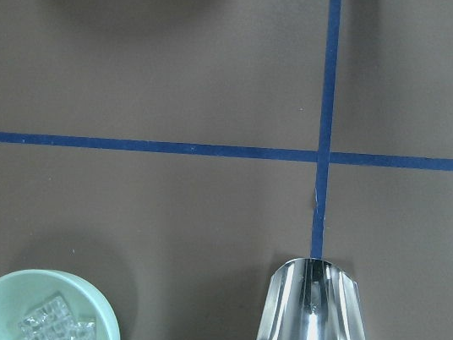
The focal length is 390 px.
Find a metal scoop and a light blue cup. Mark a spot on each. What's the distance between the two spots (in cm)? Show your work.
Metal scoop: pixel (311, 335), depth ≈ 31.7 cm
Light blue cup: pixel (2, 305), depth ≈ 35.6 cm
Offset in the image plane ≈ 27.5 cm
Depth offset = 35.6 - 31.7 = 3.9 cm
Total distance = √(offset in the image plane² + depth offset²) = √(27.5² + 3.9²) = 27.8 cm
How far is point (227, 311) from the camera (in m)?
0.354
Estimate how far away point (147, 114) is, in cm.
36.8
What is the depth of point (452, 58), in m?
0.334
